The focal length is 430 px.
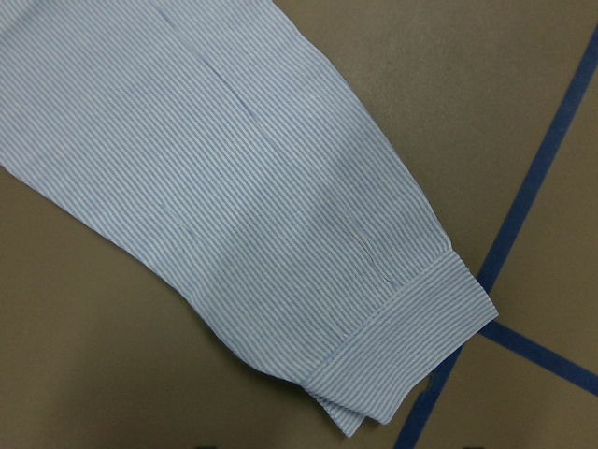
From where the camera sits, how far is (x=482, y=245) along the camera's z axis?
234mm

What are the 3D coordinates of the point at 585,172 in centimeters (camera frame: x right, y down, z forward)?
(15.9, -2.8, 24.0)

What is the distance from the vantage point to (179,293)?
0.726 ft

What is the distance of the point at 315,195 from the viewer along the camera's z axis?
22.6 centimetres

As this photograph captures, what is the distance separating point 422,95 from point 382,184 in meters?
0.057

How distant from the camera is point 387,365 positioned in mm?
221

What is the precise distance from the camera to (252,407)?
0.220m

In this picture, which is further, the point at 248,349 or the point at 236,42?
the point at 236,42

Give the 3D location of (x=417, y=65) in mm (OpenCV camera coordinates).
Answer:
(65, -88, 241)

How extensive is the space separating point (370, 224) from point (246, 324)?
81 mm

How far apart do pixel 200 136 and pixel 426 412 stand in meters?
0.186

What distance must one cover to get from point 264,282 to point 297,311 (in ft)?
0.073

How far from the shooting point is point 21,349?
0.714 ft

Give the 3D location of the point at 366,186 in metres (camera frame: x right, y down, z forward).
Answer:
(0.035, -0.019, 0.229)

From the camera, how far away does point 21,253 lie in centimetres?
22.2

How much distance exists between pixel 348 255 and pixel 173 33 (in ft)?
0.501

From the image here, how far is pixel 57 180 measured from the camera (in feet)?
0.727

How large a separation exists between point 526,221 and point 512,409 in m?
0.100

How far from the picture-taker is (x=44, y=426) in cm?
21.5
